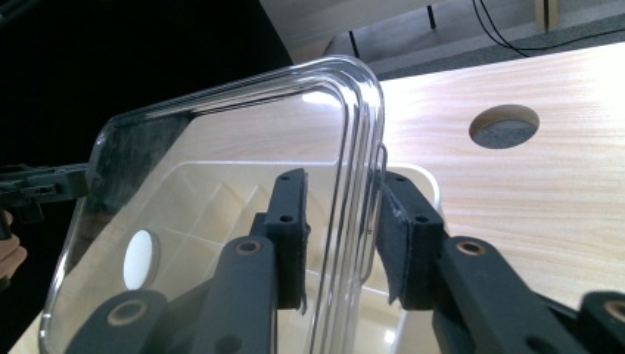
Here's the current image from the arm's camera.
Give me the depth of point (241,248). Measure in inches. Just the number.
=> 2.7
Where along the depth axis is point (479,126), counting from the camera (inches)? Just the number.
=> 11.0
i need the depth for point (355,151)
Measure in inches. Just the number.
=> 4.2
Tell me the distance between point (21,106) and point (241,248). Measure in inches. Just the number.
=> 52.9
